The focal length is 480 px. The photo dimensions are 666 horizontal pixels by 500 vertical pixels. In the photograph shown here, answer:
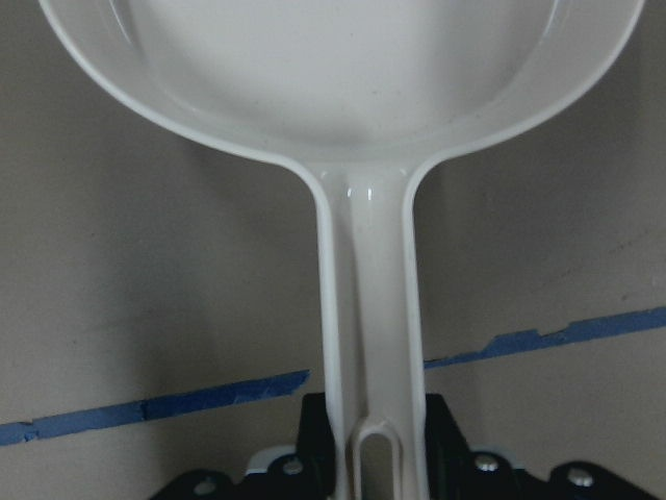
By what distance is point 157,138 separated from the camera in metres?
0.217

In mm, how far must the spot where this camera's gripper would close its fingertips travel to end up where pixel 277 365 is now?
77

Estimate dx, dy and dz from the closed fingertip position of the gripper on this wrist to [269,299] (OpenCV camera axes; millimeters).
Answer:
(-43, -35, 64)

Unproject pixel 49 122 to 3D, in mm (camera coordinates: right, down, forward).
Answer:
(-127, -58, 214)

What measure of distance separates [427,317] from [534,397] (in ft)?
0.217

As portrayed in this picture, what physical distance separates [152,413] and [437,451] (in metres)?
0.150

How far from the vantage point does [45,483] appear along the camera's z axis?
225 mm

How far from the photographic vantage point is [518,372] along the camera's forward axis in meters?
0.232

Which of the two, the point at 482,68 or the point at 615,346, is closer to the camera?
the point at 482,68

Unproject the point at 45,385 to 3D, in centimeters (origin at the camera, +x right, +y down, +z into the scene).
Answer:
(-13.4, 6.2, 22.2)

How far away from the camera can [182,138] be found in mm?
217

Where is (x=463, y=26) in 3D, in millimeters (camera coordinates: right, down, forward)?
(55, -96, 206)

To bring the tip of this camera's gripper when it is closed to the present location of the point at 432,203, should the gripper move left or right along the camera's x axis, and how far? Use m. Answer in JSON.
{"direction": "right", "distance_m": 0.032}

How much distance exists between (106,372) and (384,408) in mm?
142

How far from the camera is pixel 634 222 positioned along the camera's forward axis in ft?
0.753

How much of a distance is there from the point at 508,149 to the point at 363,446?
5.88 inches

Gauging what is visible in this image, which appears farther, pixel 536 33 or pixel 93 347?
pixel 93 347

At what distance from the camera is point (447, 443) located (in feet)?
0.410

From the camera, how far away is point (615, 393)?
0.771ft

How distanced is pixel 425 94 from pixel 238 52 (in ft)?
0.267

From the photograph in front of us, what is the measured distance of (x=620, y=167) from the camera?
0.227 meters

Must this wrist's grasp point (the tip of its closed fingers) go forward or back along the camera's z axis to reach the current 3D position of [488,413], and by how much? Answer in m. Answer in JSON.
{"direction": "forward", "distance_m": 0.072}

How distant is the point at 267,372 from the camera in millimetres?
226

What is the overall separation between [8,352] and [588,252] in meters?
0.274
